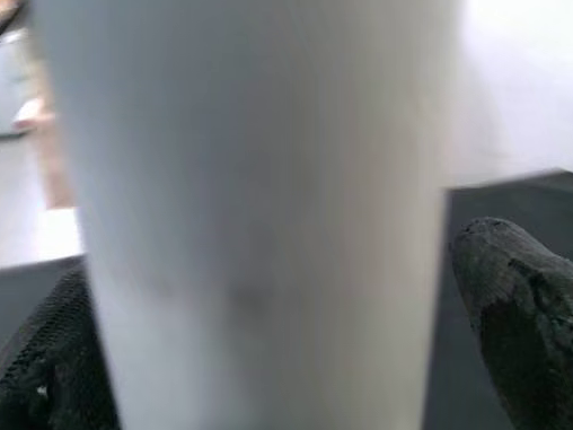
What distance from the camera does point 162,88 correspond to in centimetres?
4.7

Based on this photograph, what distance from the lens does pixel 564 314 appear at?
2.54 inches

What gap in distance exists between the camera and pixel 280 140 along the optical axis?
1.85 inches

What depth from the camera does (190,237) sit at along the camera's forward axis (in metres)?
0.05

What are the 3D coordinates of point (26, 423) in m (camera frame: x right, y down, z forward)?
(-0.035, 0.028, 0.061)

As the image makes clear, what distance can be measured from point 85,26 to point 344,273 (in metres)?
0.04

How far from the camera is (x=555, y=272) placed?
7.0 cm

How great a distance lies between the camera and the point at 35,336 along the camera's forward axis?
6.6cm

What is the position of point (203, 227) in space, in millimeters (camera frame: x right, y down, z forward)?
(-9, 1, 51)

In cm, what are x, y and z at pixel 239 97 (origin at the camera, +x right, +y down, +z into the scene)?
(-0.5, -1.2, 4.6)

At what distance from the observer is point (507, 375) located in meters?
0.07

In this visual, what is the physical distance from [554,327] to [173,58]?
6.2 cm

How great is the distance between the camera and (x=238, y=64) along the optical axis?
4.5cm

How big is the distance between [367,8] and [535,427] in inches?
2.49

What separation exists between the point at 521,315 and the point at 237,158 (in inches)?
2.04

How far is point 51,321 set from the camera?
0.222ft

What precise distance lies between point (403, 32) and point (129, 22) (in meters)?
0.03
